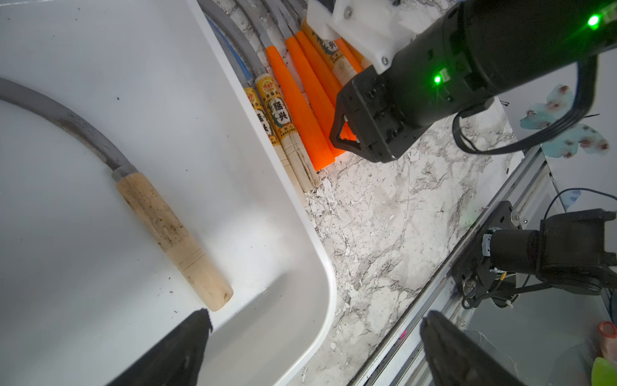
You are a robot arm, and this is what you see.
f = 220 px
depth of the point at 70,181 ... 17.9 centimeters
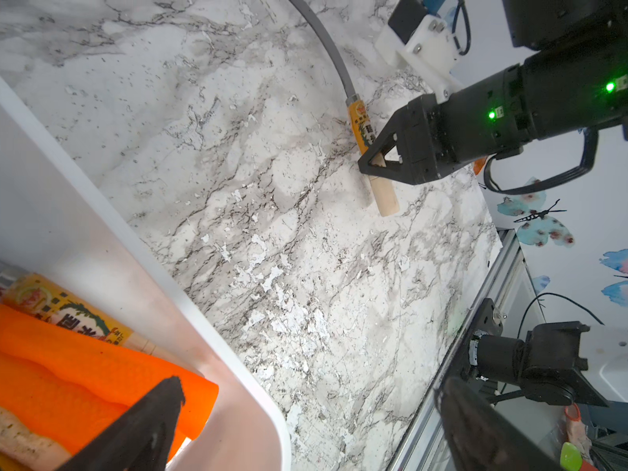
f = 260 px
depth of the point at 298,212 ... 28.8 centimeters
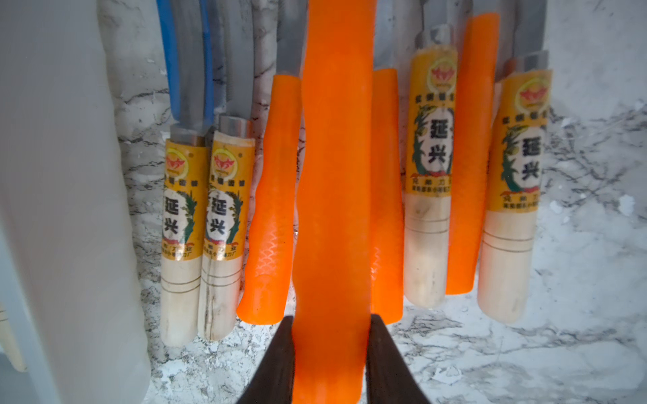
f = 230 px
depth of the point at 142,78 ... 12.2 centimeters
